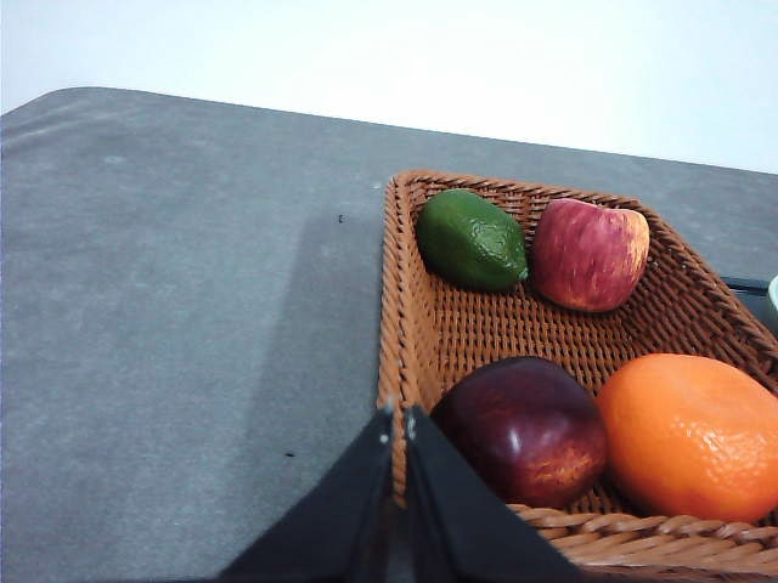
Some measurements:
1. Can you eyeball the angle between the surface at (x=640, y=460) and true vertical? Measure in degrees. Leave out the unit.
13
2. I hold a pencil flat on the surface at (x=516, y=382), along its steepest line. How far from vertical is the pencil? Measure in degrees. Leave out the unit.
79
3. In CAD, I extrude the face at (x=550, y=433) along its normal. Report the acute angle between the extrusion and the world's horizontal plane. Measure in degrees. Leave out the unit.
59
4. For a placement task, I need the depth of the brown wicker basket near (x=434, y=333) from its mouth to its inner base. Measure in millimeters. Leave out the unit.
56
